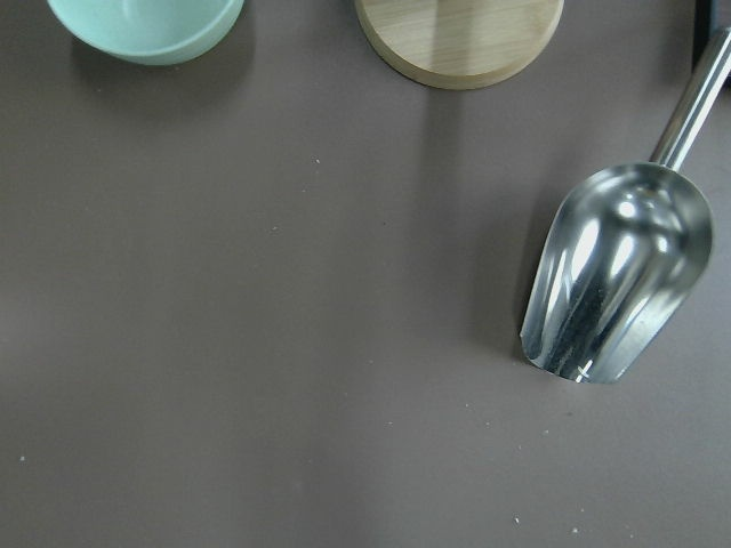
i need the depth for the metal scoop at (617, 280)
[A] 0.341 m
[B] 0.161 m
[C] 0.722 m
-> A
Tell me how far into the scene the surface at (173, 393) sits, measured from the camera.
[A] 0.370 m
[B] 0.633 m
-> A
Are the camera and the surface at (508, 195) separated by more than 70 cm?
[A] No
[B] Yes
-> A
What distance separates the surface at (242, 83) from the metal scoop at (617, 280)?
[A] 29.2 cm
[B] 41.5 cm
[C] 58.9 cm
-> A
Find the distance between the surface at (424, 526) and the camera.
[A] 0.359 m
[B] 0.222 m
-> A
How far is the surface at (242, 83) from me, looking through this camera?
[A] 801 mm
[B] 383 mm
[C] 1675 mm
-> B
